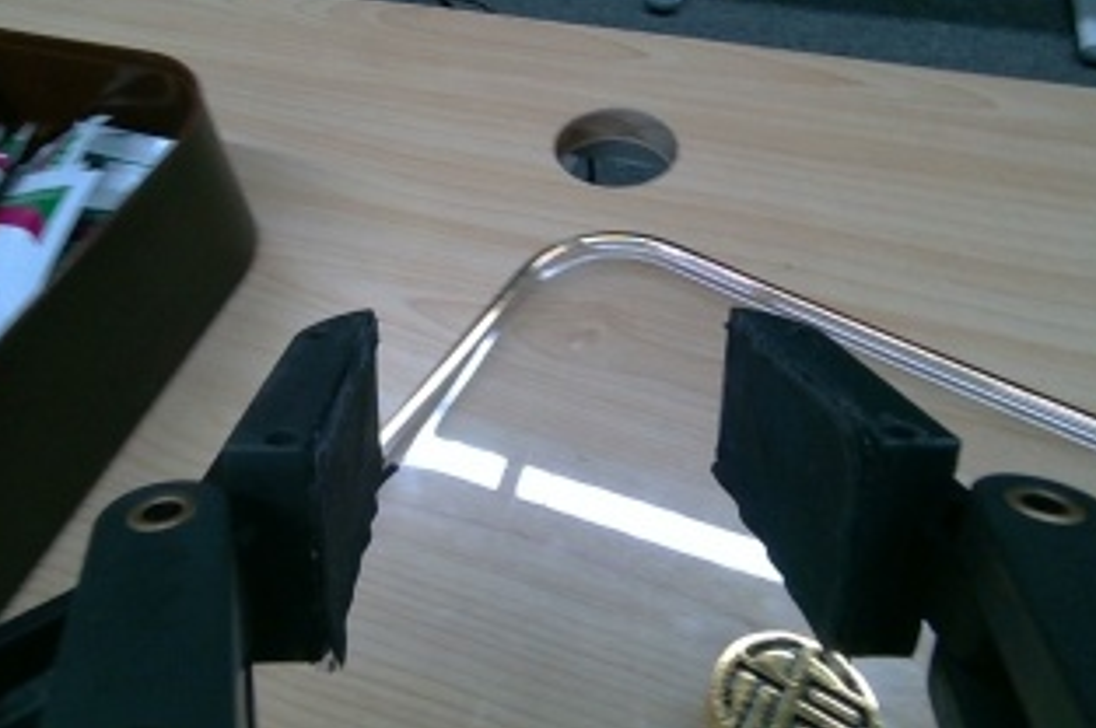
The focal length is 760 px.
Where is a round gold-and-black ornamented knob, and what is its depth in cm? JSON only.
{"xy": [789, 687], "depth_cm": 16.8}
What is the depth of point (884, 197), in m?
0.281
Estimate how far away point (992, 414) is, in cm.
22.2
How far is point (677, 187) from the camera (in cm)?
29.3
